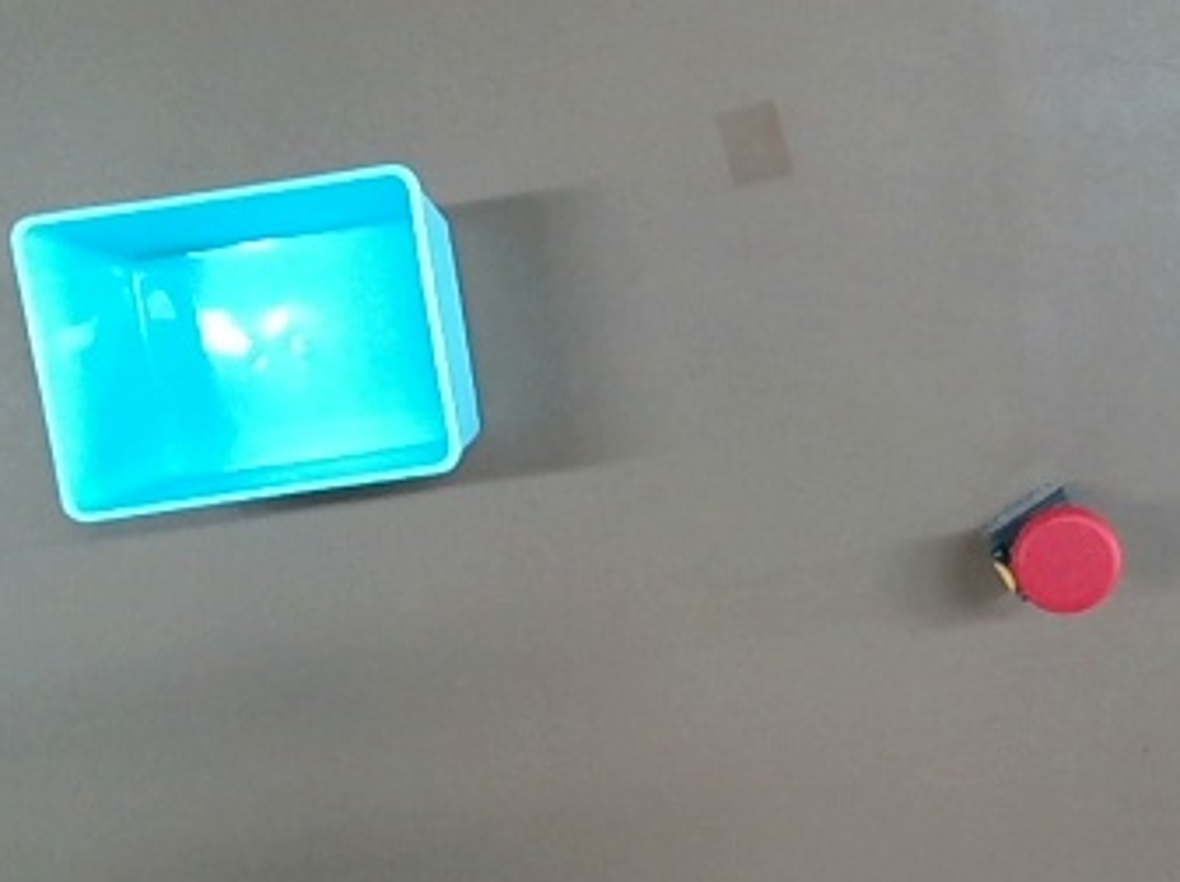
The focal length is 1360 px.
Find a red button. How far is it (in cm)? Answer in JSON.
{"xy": [1069, 551], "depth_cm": 48.2}
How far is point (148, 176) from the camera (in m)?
0.54
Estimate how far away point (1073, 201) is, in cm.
54.2
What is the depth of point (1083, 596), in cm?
48.3
